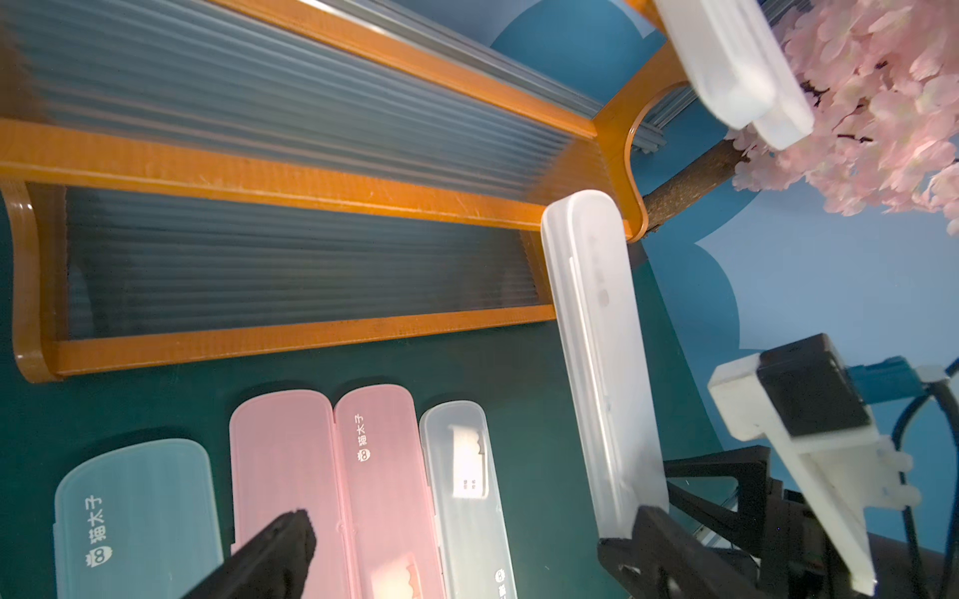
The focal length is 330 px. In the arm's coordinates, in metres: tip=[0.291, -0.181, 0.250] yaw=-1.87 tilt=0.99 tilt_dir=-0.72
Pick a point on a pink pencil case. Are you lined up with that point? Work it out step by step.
Pink pencil case: pixel (334, 462)
Spot straight below the gripper: (327, 487)
Offset right in the image ≈ 0.003 m
Offset up in the image ≈ 0.018 m
Image right, in the arm's axes = (cos(yaw), sin(yaw)) = (cos(-1.87), sin(-1.87)) = (-0.295, -0.956)
Image up, in the arm's axes = (-sin(yaw), cos(yaw)) = (0.956, -0.295)
Move = offset right * image right + offset up * image up = 0.003 * (-0.295, -0.956) + 0.018 * (0.956, -0.295) = (0.016, -0.008) m
Goal = tip + move = (0.291, -0.181) + (0.016, -0.008) = (0.307, -0.189) m
Distance to move = sqrt(0.016^2 + (-0.008)^2) = 0.018 m
Lined up (within 0.02 m)? 0.018 < 0.02, so yes
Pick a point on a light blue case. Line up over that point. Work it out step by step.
Light blue case: pixel (141, 491)
Spot straight below the gripper: (327, 487)
Offset right in the image ≈ -0.114 m
Offset up in the image ≈ 0.000 m
Image right, in the arm's axes = (cos(yaw), sin(yaw)) = (cos(-1.87), sin(-1.87)) = (-0.295, -0.956)
Image up, in the arm's axes = (-sin(yaw), cos(yaw)) = (0.956, -0.295)
Move = offset right * image right + offset up * image up = -0.114 * (-0.295, -0.956) + 0.000 * (0.956, -0.295) = (0.034, 0.109) m
Goal = tip + move = (0.291, -0.181) + (0.034, 0.109) = (0.325, -0.072) m
Distance to move = sqrt(0.034^2 + 0.109^2) = 0.114 m
Lined up before moving (within 0.02 m)? 0.114 >= 0.02, so no
